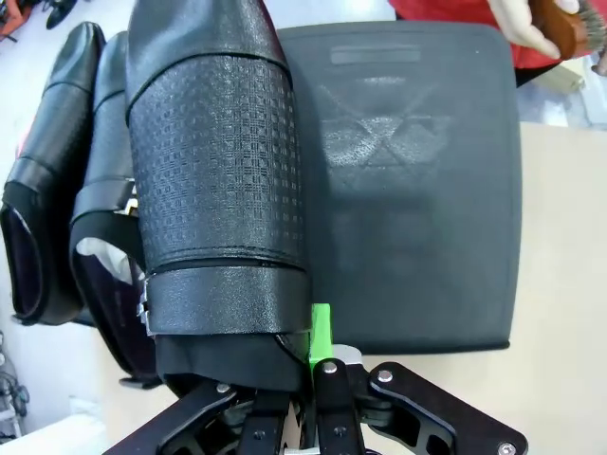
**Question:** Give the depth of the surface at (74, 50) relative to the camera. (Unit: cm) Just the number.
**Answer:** 22.4

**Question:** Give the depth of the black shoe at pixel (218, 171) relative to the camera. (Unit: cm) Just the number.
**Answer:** 10.6

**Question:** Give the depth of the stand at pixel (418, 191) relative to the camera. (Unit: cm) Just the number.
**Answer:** 23.5

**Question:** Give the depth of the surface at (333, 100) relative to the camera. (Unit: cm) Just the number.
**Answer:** 23.4

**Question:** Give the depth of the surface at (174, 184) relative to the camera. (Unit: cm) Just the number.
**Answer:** 10.7

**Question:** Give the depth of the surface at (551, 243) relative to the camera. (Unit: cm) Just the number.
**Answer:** 29.1

